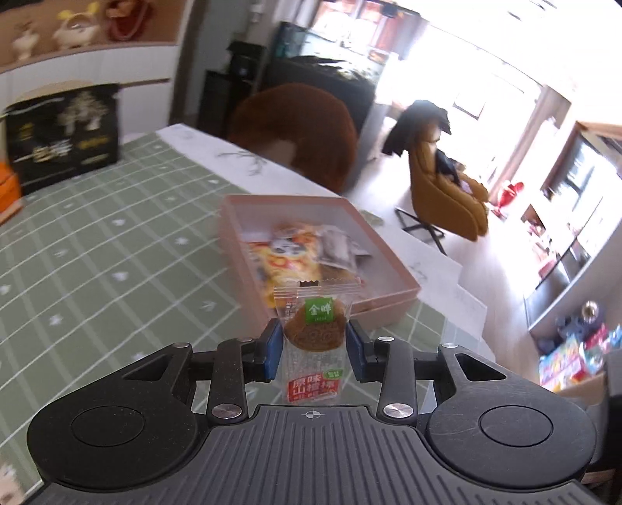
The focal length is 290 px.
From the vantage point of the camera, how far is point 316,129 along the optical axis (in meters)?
0.996

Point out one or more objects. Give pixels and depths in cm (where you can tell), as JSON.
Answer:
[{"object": "orange box", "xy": [8, 190]}, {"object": "black printed box", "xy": [64, 136]}, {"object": "pink box", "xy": [393, 268], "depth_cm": 38.0}, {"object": "clear snack packet", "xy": [314, 338]}]

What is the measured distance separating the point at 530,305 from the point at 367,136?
2032 millimetres

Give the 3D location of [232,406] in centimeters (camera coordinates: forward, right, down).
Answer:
(6.3, -1.9, 3.6)

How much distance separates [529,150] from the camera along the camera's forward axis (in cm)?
332.6

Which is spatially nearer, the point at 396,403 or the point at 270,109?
the point at 396,403

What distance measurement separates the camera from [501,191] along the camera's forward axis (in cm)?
370.6

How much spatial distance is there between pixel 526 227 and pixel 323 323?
4071 mm

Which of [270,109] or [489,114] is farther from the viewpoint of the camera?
[489,114]

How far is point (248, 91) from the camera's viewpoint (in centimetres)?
203.4

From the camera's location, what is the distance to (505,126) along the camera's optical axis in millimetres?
3431

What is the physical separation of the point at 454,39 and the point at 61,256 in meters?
5.189

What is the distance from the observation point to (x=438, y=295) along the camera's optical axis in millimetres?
455

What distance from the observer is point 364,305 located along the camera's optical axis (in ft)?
0.981

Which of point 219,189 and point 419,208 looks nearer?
point 219,189

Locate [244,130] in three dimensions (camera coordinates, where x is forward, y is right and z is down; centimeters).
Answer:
(108.0, -27.3, -51.5)

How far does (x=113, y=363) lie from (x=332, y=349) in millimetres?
221

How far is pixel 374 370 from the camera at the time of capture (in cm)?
9.8
